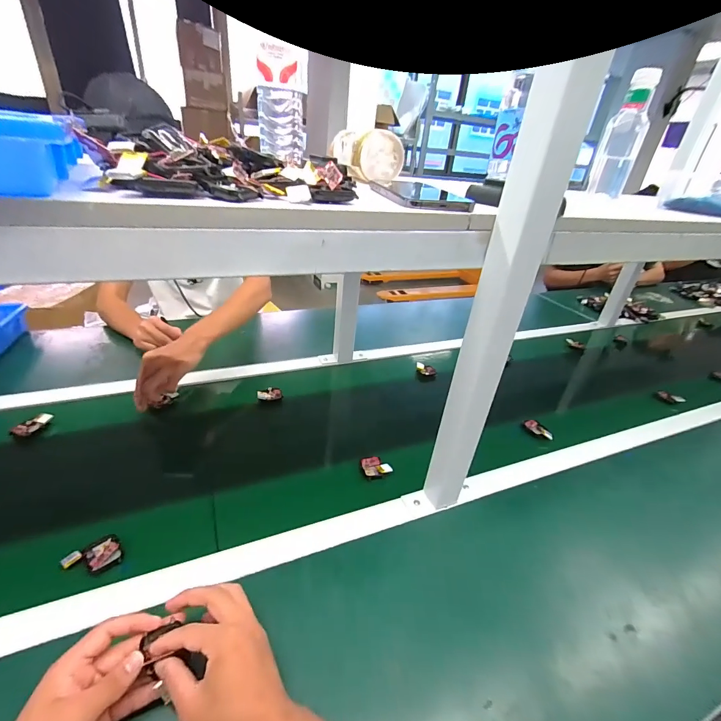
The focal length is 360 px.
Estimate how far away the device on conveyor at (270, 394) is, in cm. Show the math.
Endpoints: (256, 396), (282, 393)
Physical span ≈ 5.4 cm
Apparent span = √((282 − 256)² + (396 − 393)²) = 26 px
Depth = focal length × physical span ÷ apparent span = 360 × 5.4 ÷ 26 = 74.8 cm
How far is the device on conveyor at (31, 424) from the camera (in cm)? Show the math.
Endpoints: (11, 436), (54, 415)
Physical span ≈ 8.1 cm
Apparent span = √((54 − 11)² + (436 − 415)²) = 48 px
Depth = focal length × physical span ÷ apparent span = 360 × 8.1 ÷ 48 = 60.8 cm
